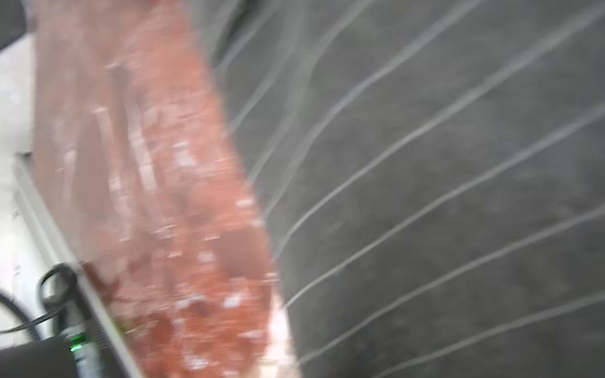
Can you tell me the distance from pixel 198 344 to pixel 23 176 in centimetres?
39.5

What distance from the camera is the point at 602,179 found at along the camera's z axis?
2.70 inches

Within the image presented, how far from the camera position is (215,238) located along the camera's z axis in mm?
170

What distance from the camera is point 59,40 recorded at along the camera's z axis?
32.0 centimetres

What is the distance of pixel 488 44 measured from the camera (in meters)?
0.079

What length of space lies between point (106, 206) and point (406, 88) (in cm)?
23.6

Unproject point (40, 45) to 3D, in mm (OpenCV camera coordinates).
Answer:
(-246, -124, 364)

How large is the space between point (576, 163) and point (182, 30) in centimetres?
16.7

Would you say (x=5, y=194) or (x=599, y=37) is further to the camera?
(x=5, y=194)

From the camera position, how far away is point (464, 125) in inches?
3.22

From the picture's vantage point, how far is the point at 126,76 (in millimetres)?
231

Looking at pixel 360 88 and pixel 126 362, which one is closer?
pixel 360 88

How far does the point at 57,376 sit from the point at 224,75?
0.714 feet

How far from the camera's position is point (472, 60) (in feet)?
0.266

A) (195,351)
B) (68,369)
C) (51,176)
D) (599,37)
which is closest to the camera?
(599,37)

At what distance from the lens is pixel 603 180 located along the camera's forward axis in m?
0.069

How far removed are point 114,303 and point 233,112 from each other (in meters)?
0.178

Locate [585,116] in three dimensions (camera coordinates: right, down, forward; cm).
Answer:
(4.9, -1.1, 7.0)

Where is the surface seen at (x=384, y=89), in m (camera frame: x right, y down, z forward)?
(0.019, -0.021, 0.093)

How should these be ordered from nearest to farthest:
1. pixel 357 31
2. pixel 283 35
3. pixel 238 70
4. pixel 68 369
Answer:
1. pixel 357 31
2. pixel 283 35
3. pixel 238 70
4. pixel 68 369

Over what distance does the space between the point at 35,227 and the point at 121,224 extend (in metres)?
0.242

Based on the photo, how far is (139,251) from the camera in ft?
0.742

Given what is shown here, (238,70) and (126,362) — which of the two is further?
(126,362)
